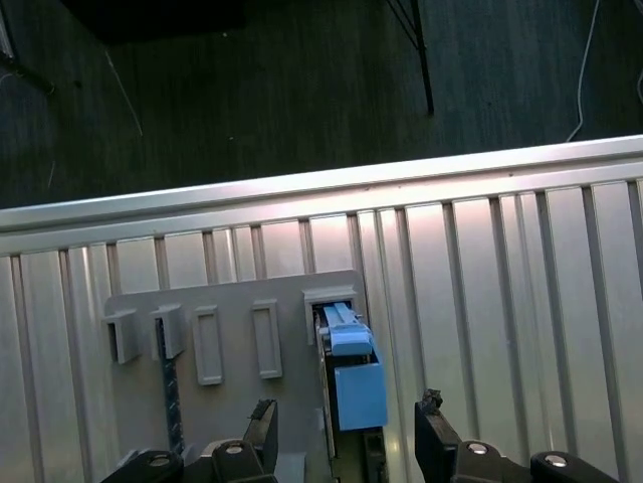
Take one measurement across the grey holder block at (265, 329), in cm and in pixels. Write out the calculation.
Actual size ≈ 6.0 cm
Opposite edges: (263, 299), (270, 378)
Size in pixels = √((270 − 263)² + (378 − 299)²) = 79 px
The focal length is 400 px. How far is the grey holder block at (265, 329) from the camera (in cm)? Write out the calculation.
Distance = focal length × actual size / size in pixels = 400 × 6.0 / 79 = 30.4 cm
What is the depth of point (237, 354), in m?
0.311
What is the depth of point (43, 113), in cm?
114.1
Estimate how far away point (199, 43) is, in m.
1.149
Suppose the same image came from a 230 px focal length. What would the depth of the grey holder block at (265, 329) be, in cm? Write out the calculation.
Distance = focal length × actual size / size in pixels = 230 × 6.0 / 79 = 17.5 cm
